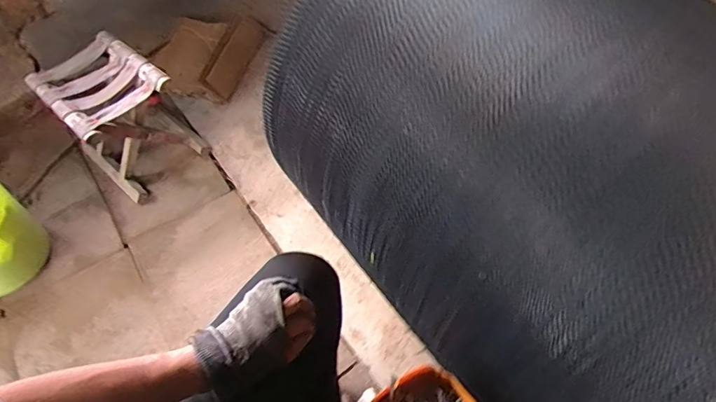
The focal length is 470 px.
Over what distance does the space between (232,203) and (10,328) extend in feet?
1.857

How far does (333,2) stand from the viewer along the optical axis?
61.4 cm

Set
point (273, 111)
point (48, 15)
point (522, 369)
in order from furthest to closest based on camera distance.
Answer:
point (48, 15), point (273, 111), point (522, 369)

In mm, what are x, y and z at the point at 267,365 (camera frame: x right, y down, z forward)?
(-109, 200, 568)

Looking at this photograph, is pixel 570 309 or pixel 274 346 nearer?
pixel 570 309

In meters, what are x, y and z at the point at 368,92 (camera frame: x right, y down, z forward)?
(0.013, -0.135, 0.579)

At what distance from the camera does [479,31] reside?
0.517 metres

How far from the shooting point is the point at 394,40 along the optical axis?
0.557 m

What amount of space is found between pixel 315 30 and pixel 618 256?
459 millimetres

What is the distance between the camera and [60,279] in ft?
3.653

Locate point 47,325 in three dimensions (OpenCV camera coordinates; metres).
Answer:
(-0.702, 0.281, 1.055)

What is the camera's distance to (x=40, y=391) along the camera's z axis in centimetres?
44.1

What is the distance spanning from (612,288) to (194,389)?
44.7cm

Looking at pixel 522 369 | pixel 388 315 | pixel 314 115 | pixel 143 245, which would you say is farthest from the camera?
pixel 143 245

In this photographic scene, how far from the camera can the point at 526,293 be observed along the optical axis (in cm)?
45.9

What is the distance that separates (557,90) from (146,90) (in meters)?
0.953

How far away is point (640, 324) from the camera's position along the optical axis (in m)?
0.396

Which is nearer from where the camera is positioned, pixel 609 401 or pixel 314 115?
pixel 609 401

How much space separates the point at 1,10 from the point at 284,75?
1.173 meters

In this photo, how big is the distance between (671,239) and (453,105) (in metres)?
0.240

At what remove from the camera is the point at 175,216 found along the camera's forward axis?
121.2 cm

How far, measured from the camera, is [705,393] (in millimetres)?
369

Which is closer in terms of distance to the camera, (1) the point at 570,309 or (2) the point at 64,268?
(1) the point at 570,309
